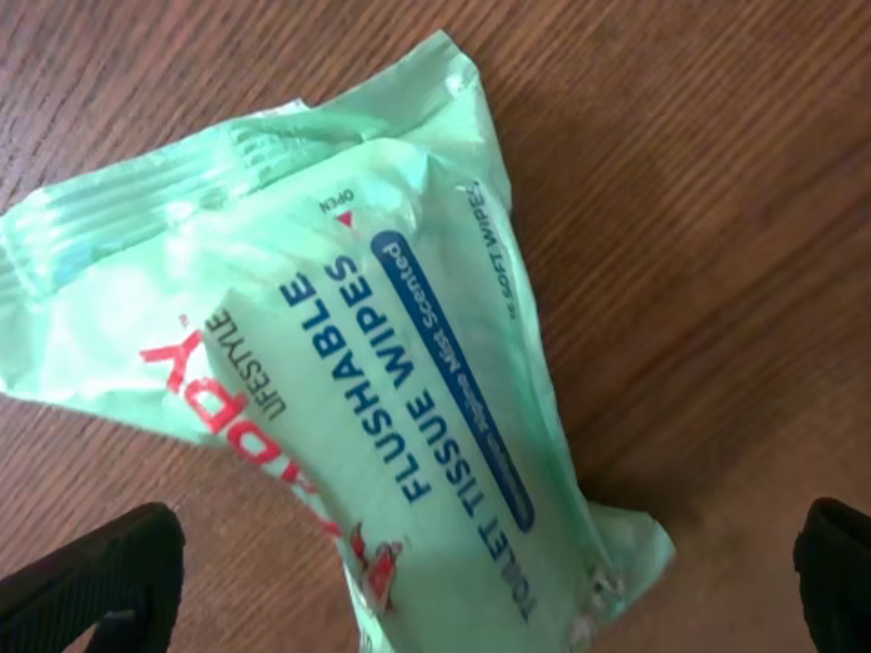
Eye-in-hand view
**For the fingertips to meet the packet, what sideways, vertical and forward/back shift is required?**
That's 1.2 in left, 1.7 in up and 0.2 in back.

